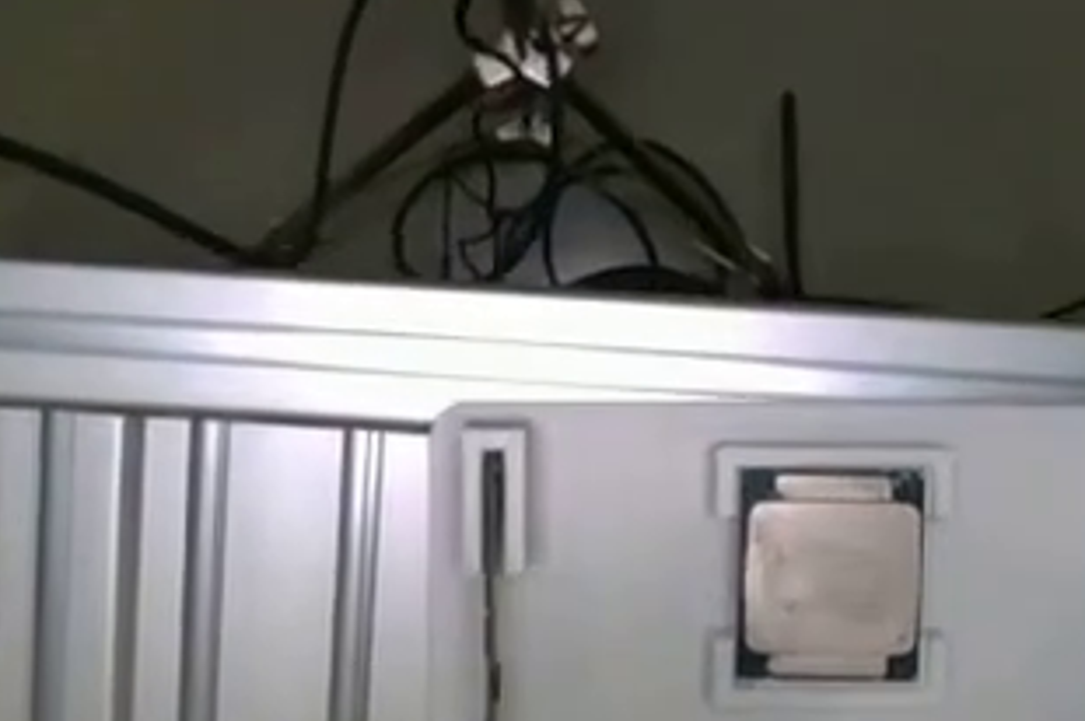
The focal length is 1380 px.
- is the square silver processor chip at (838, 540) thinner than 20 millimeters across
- no
